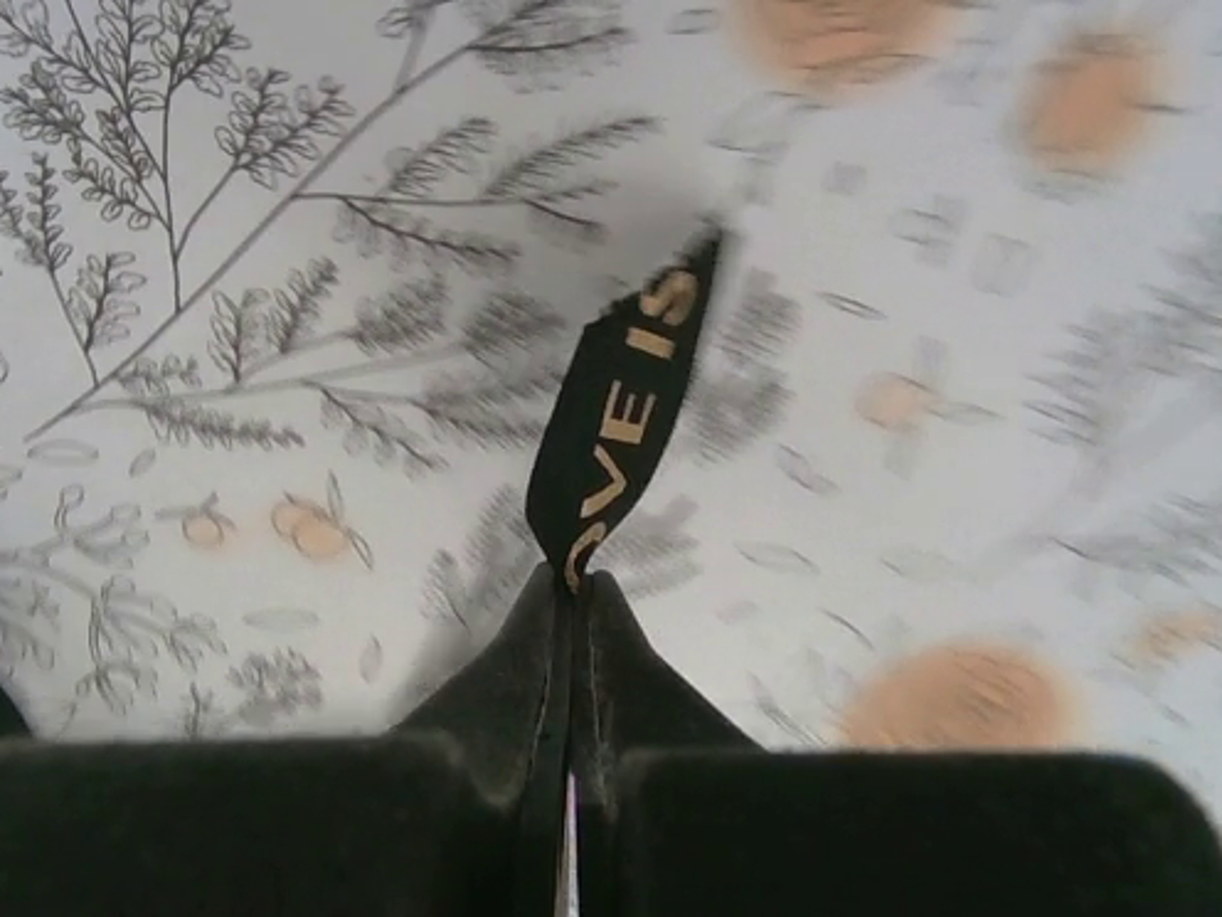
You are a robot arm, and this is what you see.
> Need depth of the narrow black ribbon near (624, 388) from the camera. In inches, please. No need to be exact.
5 in
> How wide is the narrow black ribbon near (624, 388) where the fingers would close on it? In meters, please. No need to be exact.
0.02 m
